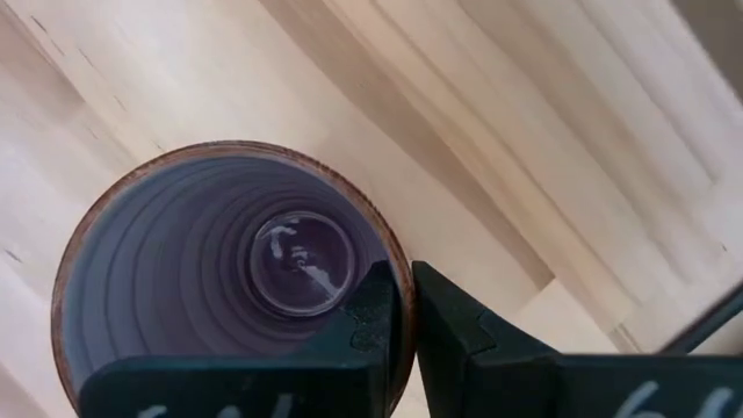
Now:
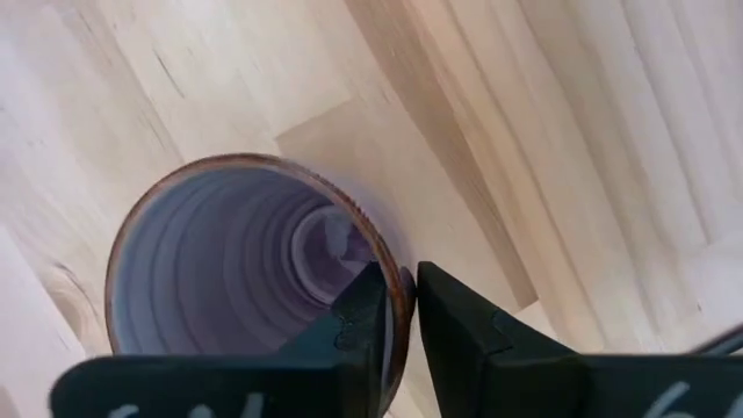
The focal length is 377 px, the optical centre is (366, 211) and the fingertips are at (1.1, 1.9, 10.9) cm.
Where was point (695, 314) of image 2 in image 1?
[722, 255]
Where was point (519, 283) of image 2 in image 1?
[535, 268]
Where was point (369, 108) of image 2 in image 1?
[344, 135]
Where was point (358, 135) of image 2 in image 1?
[337, 158]
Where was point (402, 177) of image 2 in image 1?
[395, 193]
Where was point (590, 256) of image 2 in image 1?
[598, 226]
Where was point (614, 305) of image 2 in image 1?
[637, 268]
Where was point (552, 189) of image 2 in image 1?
[543, 173]
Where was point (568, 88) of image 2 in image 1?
[533, 75]
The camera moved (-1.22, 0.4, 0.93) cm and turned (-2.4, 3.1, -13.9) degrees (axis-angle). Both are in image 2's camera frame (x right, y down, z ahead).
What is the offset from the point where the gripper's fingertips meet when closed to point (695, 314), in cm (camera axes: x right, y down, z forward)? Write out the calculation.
Same point in image 1: (722, 255)
Lens distortion: small
Without the rotation = (722, 255) rotated by (2.4, -3.1, 13.9) degrees = (665, 315)
Shift in x = 665 - 695 = -30 px
Pixels from centre = 665 - 366 = 299 px
Depth = (focal length * move right - pixels from centre * move ahead) / shift = (377 * (-1.22) - 299 * 0.93) / (-30) = (-459.94 - 278.07) / (-30) = -738.01 / (-30) = 24.6 cm
Right of the camera ≈ 21.8 cm
Down from the camera ≈ 6.8 cm
From the fingertips = (right, down, depth) - fingertips = (21.8, 6.8, 24.6) - (1.1, 1.9, 10.9) = (20.7, 4.9, 13.7) cm
Would closing now pinch that exact spot? no
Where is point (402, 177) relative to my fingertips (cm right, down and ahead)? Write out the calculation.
Same point in image 1: (395, 193)
Lens distortion: small
Without the rotation = (395, 193) rotated by (2.4, -3.1, 13.9) degrees = (380, 182)
Shift in x = 380 - 402 = -22 px
Pixels from centre = 380 - 366 = 14 px
Depth = (focal length * move right - pixels from centre * move ahead) / shift = (377 * (-1.22) - 14 * 0.93) / (-22) = (-459.94 - 13.02) / (-22) = -472.96 / (-22) = 21.5 cm
Right of the camera = (x - centre x) * depth / focal length = (402 - 366) * 21.5 / 377 = 2.1 cm
Down from the camera = (y - centre y) * depth / focal length = (177 - 211) * 21.5 / 377 = -1.9 cm
From the fingertips = (right, down, depth) - fingertips = (2.1, -1.9, 21.5) - (1.1, 1.9, 10.9) = (1.0, -3.8, 10.6) cm
Would closing now pinch that exact spot? no
